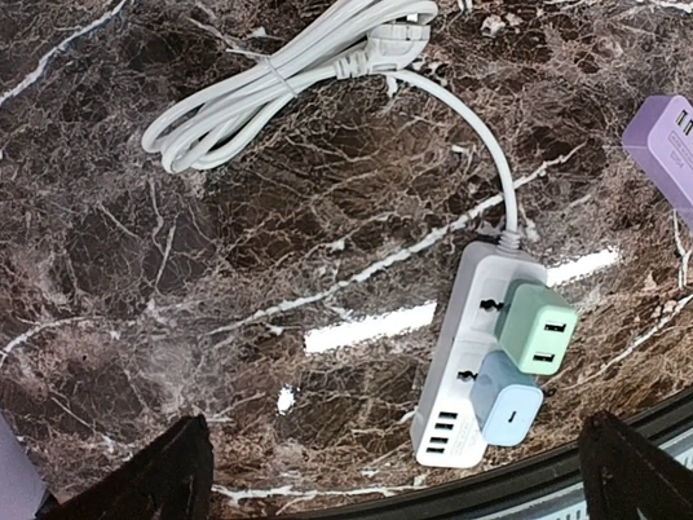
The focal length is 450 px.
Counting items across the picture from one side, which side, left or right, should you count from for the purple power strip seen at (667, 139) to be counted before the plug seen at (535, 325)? Right.
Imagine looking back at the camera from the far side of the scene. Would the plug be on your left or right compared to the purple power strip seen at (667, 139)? Right.
